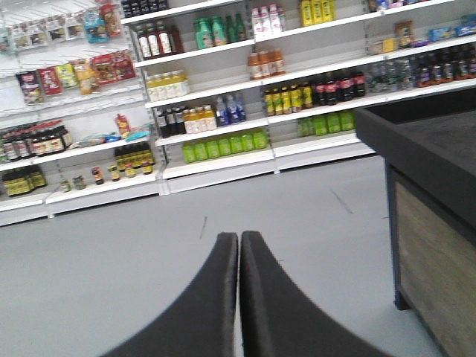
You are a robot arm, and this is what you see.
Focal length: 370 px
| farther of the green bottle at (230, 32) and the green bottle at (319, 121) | The green bottle at (319, 121) |
